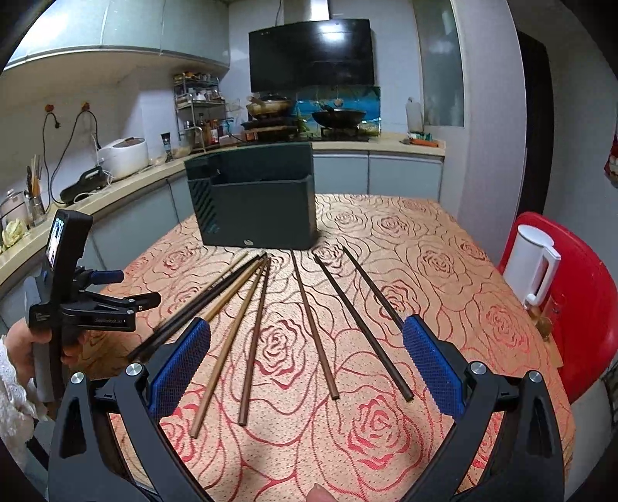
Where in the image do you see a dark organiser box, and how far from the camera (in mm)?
[258, 208], 354 mm

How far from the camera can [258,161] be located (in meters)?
0.358

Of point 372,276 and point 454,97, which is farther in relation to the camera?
point 454,97

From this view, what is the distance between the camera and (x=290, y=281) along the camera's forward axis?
309mm

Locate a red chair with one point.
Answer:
(583, 309)

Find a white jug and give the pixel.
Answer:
(535,262)

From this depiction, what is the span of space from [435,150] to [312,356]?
1.133m

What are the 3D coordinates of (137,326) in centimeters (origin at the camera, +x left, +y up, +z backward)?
(21.6, -9.3, -23.6)

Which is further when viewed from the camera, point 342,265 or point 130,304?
point 342,265

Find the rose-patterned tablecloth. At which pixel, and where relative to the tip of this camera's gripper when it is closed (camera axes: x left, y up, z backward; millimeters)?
(425, 247), offset (-197, 47, -235)

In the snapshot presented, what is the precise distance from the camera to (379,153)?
1035mm

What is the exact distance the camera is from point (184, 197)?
96.6cm

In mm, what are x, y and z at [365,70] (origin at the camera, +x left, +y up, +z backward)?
(-376, 1168, -1152)

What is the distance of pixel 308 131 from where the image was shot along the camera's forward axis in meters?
1.552

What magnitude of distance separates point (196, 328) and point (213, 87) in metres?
1.903

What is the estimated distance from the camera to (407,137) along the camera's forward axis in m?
1.383

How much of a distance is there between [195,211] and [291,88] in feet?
4.558

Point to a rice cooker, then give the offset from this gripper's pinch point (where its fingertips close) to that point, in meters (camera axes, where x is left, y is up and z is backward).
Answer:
(123, 154), offset (0.885, 0.512, -0.688)

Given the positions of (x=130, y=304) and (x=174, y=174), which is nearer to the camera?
(x=130, y=304)

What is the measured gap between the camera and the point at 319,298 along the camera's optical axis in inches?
10.91

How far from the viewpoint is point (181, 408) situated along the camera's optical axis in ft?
0.500

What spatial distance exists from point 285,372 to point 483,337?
212mm

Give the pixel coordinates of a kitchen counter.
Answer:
[127, 181]
